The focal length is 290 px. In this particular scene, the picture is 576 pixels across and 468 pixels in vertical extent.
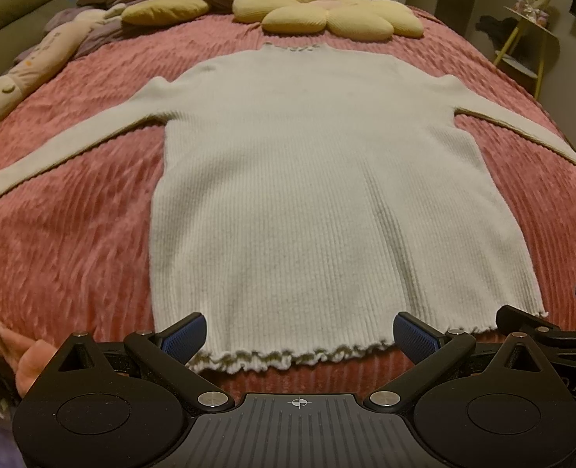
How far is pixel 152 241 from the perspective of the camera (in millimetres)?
221

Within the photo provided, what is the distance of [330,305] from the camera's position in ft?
0.722

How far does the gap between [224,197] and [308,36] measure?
0.521 metres

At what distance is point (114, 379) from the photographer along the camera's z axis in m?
0.061

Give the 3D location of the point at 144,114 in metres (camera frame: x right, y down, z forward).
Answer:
(-0.202, -0.169, 0.353)

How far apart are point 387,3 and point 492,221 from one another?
772 mm

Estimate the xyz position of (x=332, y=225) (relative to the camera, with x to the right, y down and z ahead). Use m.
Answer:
(0.038, -0.008, 0.250)

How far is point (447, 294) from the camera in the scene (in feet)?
0.731

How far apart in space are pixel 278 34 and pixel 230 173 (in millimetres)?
501

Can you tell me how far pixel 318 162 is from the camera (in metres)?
0.285

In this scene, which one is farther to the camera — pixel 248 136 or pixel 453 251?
pixel 248 136

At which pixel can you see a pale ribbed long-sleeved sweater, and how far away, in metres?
[297,204], 0.258 metres

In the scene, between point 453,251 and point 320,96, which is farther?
point 320,96

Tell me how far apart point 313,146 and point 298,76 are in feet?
0.613

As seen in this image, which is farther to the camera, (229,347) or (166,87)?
(166,87)

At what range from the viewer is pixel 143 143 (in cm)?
32.4

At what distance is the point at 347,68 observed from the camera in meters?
0.436

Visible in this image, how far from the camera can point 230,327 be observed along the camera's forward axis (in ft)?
0.696
